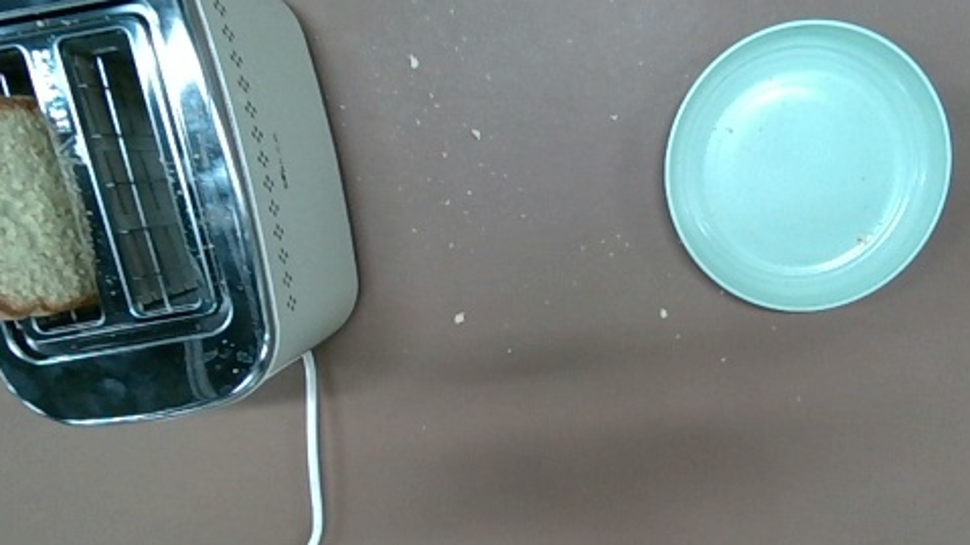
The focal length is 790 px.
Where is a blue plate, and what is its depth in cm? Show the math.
Pixel: (809, 146)
Opposite edges: (742, 297), (874, 33)
Apparent size = √((874 - 742)² + (297 - 33)²) = 295 px
Real size ≈ 19.9 cm
Depth = focal length × real size / apparent size = 790 × 19.9 / 295 = 53.3 cm
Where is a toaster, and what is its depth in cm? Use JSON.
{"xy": [171, 75], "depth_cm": 37.5}
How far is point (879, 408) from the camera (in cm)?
59.9
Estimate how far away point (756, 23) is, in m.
0.542
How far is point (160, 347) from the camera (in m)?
0.400
